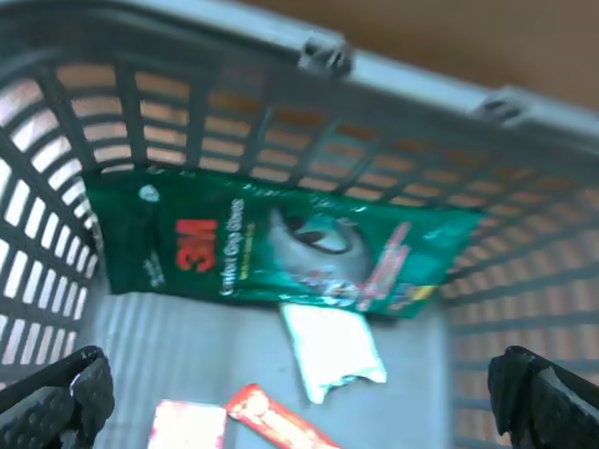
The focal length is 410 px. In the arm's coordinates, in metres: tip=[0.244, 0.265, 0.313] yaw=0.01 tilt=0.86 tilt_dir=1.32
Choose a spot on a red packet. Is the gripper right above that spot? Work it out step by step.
Red packet: at (282, 422)
Going straight down, the gripper lands at: (207, 373)
Offset right in the picture ~ 0.068 m
Offset up in the picture ~ -0.040 m
Picture right, in the arm's axes = (cos(yaw), sin(yaw)) = (cos(0.01), sin(0.01)) = (1.000, 0.010)
Picture up, in the arm's axes = (-sin(yaw), cos(yaw)) = (-0.010, 1.000)
Move = offset right * picture right + offset up * picture up = 0.068 * (1.000, 0.010) + (-0.040) * (-0.010, 1.000) = (0.068, -0.039) m
New position = tip + move = (0.244, 0.265) + (0.068, -0.039) = (0.312, 0.226) m
Length of the move = sqrt(0.068**2 + (-0.039)**2) = 0.078 m
Lined up (within 0.02 m)? 0.078 >= 0.02, so no
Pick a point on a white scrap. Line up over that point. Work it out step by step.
White scrap: at (332, 346)
Going straight down, the gripper lands at: (207, 373)
Offset right in the picture ~ 0.107 m
Offset up in the picture ~ 0.025 m
Picture right, in the arm's axes = (cos(yaw), sin(yaw)) = (cos(0.01), sin(0.01)) = (1.000, 0.010)
Picture up, in the arm's axes = (-sin(yaw), cos(yaw)) = (-0.010, 1.000)
Move = offset right * picture right + offset up * picture up = 0.107 * (1.000, 0.010) + 0.025 * (-0.010, 1.000) = (0.107, 0.026) m
New position = tip + move = (0.244, 0.265) + (0.107, 0.026) = (0.351, 0.291) m
Length of the move = sqrt(0.107**2 + 0.026**2) = 0.110 m
Lined up already (within 0.02 m)? 0.110 >= 0.02, so no
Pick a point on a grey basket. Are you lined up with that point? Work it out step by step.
Grey basket: at (317, 75)
Going straight down, the gripper lands at: (207, 373)
Offset right in the picture ~ 0.021 m
Offset up in the picture ~ 0.135 m
Picture right, in the arm's axes = (cos(yaw), sin(yaw)) = (cos(0.01), sin(0.01)) = (1.000, 0.010)
Picture up, in the arm's axes = (-sin(yaw), cos(yaw)) = (-0.010, 1.000)
Move = offset right * picture right + offset up * picture up = 0.021 * (1.000, 0.010) + 0.135 * (-0.010, 1.000) = (0.020, 0.135) m
New position = tip + move = (0.244, 0.265) + (0.020, 0.135) = (0.264, 0.400) m
Length of the move = sqrt(0.020**2 + 0.135**2) = 0.136 m
Lined up (within 0.02 m)? 0.136 >= 0.02, so no
